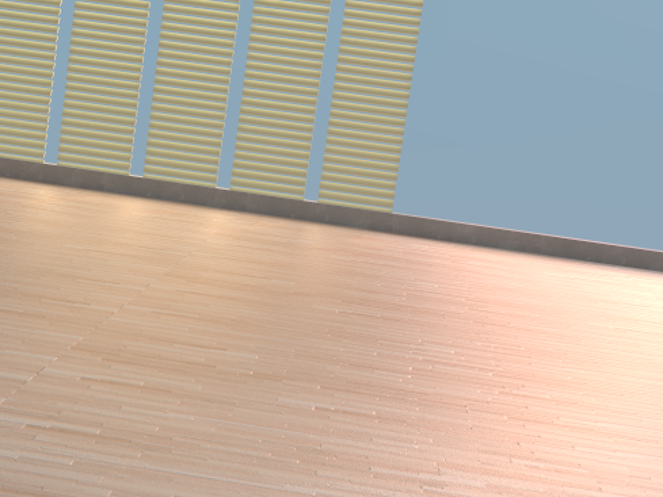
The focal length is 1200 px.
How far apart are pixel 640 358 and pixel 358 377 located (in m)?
1.64

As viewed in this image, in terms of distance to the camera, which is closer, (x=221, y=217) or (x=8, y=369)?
(x=8, y=369)

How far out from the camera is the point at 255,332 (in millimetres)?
4608

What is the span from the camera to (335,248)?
7.33 m

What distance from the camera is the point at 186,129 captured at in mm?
8590

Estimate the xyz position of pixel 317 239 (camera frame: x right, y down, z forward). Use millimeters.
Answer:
(-88, -61, 7663)

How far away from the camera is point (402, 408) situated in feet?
12.5

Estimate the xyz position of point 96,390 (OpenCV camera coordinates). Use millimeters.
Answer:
(-687, 417, 3495)

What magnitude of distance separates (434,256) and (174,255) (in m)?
2.04

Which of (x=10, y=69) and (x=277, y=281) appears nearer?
(x=277, y=281)

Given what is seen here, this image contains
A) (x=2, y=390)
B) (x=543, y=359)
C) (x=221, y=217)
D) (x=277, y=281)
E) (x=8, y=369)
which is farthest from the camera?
(x=221, y=217)

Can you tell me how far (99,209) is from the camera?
25.0 ft

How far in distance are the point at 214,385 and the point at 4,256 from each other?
2.08 m

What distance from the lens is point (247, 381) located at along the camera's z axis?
3.86m

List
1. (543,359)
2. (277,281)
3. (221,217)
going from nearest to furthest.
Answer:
1. (543,359)
2. (277,281)
3. (221,217)

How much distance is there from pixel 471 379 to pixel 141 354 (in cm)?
119

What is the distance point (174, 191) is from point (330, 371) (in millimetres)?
4684

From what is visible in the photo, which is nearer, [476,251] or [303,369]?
[303,369]

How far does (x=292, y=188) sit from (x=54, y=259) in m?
3.24

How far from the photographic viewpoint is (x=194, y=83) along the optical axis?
8.56 metres

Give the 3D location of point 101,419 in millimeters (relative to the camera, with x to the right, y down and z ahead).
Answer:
(-623, 462, 3228)

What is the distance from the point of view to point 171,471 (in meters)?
2.89

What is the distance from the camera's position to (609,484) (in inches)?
131
